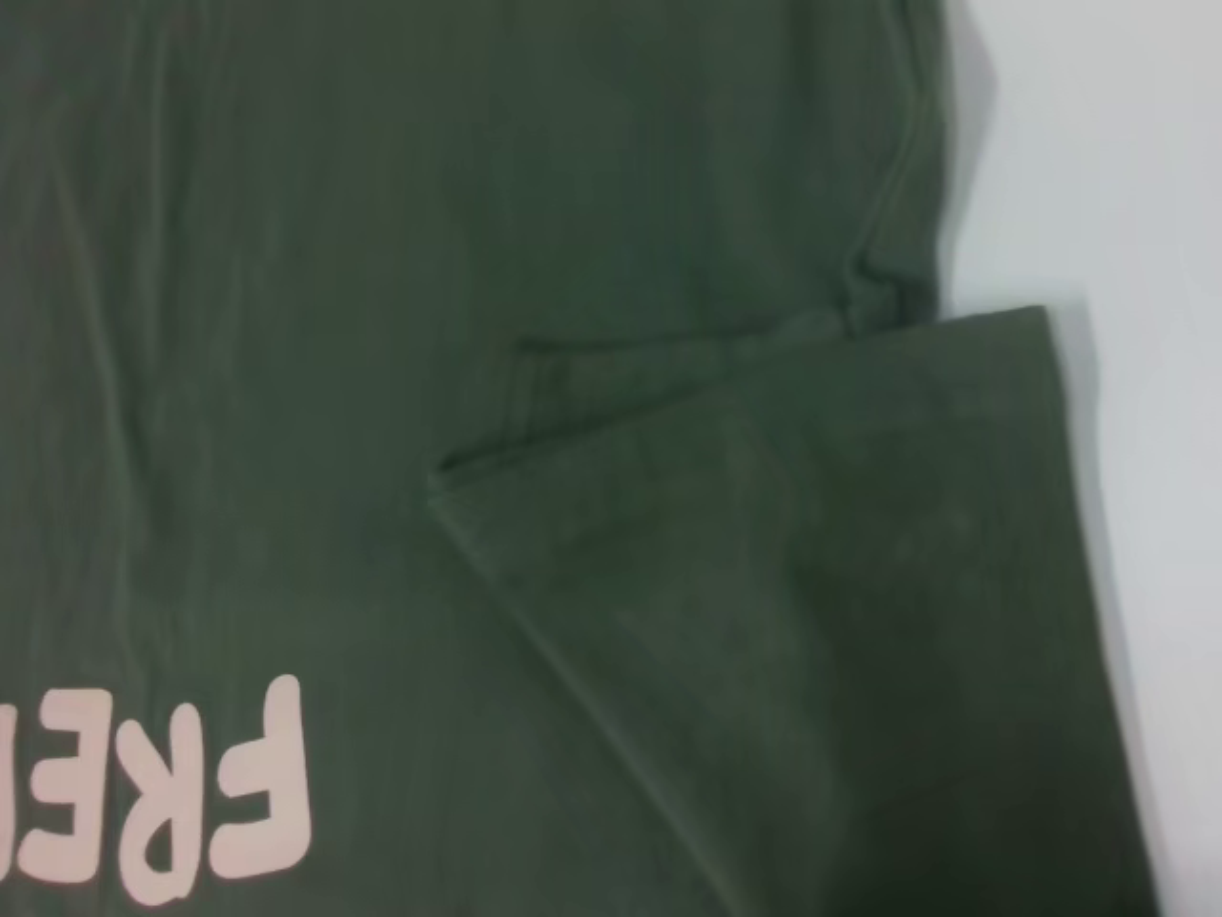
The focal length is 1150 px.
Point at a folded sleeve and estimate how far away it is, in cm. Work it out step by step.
Location: (802, 572)
Endpoints: (581, 701), (1096, 609)
Apparent size = √((1096 - 581)² + (701 - 609)²) = 523 px
Real size ≈ 10.0 cm
Distance from the camera = focal length · real size / apparent size = 1150 · 10.0 / 523 = 22.0 cm
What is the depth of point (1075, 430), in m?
0.207
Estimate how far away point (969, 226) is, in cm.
22.6
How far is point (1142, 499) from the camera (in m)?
0.199
